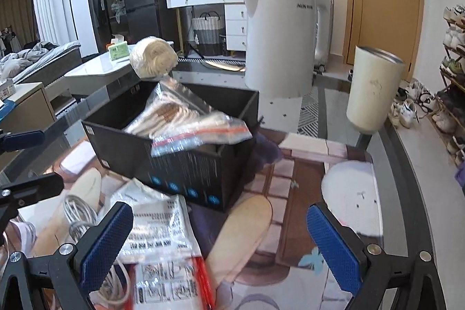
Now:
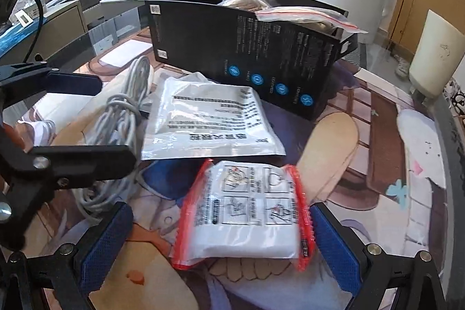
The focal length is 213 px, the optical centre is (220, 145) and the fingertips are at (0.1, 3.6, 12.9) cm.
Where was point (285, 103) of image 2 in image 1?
[201, 202]
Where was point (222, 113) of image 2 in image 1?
[153, 224]
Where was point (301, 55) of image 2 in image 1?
[196, 169]
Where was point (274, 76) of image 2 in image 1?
[184, 184]
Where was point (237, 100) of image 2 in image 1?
[165, 212]
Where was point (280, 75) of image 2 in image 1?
[188, 183]
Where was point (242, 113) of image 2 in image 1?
[169, 222]
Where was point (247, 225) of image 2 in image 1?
[161, 301]
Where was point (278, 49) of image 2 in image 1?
[178, 165]
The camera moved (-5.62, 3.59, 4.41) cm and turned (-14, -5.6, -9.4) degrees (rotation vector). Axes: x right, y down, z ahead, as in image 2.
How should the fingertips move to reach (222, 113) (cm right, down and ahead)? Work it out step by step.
Same point in image 1: (153, 224)
Lens distortion: too large to triangulate
Depth ~ 14.0 cm
Right of the camera = (x - centre x) * depth / focal length = (222 - 220) * 14.0 / 213 = 0.1 cm
Down from the camera = (y - centre y) * depth / focal length = (113 - 145) * 14.0 / 213 = -2.1 cm
From the fingertips = (right, down, depth) - fingertips = (0.1, -2.1, 14.0) - (0.1, 3.6, 12.9) = (0.0, -5.7, 1.1) cm
Between the fingers? no
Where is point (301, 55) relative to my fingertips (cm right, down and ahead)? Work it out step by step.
Same point in image 1: (196, 169)
Lens distortion: too large to triangulate
Depth ~ 12.6 cm
Right of the camera ~ 5.4 cm
Down from the camera ~ -6.0 cm
From the fingertips = (right, down, depth) - fingertips = (5.4, -6.0, 12.6) - (0.1, 3.6, 12.9) = (5.3, -9.6, -0.3) cm
Between the fingers? no
